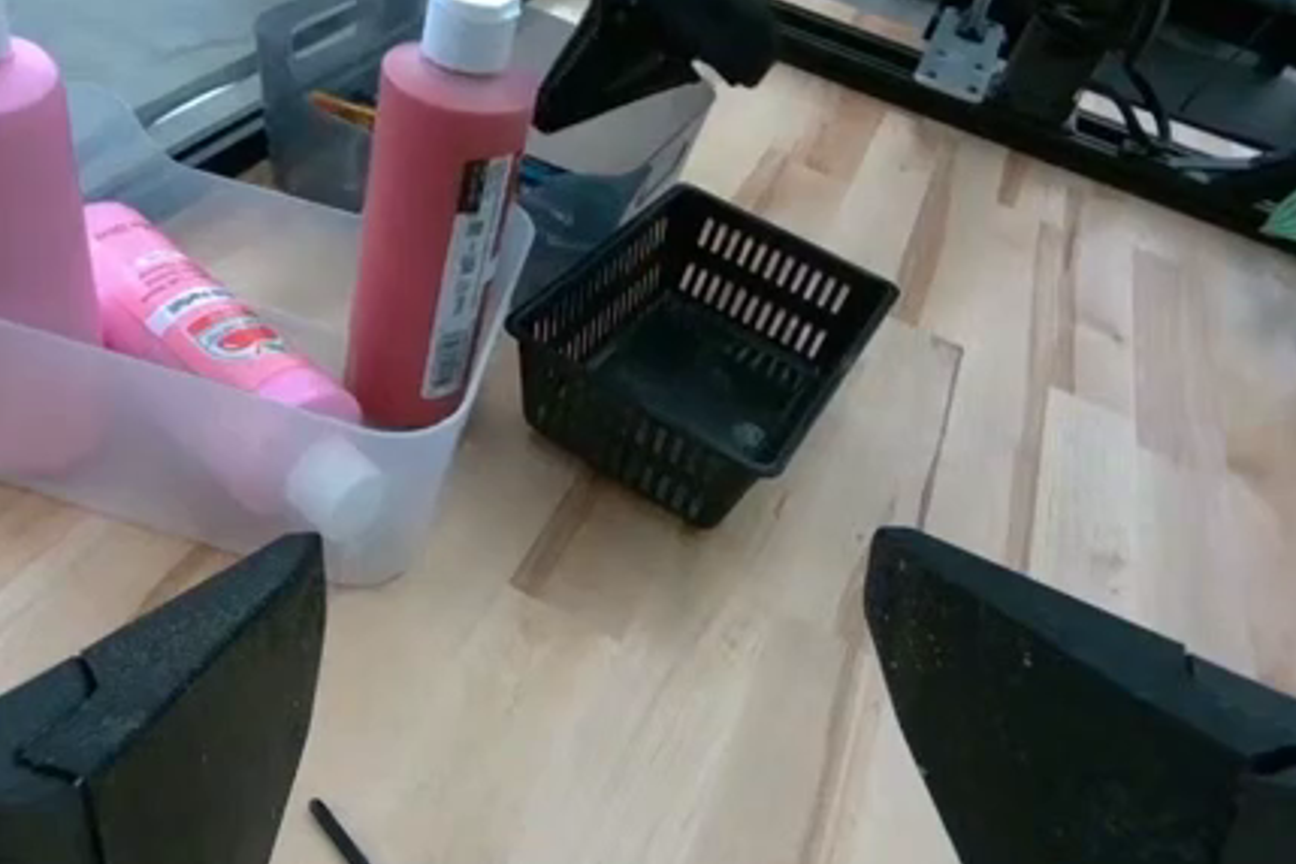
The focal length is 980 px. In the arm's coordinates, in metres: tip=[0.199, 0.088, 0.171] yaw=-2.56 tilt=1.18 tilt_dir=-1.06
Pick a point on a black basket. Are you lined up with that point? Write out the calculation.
Black basket: pixel (693, 339)
Going straight down, the gripper lands: below the picture
Offset right in the picture ≈ 0.103 m
Offset up in the picture ≈ 0.281 m
Picture right, in the arm's axes = (cos(yaw), sin(yaw)) = (cos(-2.56), sin(-2.56)) = (-0.836, -0.549)
Picture up, in the arm's axes = (-sin(yaw), cos(yaw)) = (0.549, -0.836)
Move = offset right × picture right + offset up × picture up = 0.103 × (-0.836, -0.549) + 0.281 × (0.549, -0.836) = (0.068, -0.291) m
New position = tip + move = (0.199, 0.088) + (0.068, -0.291) = (0.267, -0.203) m
Distance to move = √(0.068² + (-0.291)²) = 0.299 m
Lined up (within 0.02 m)? 0.299 ≥ 0.02, so no
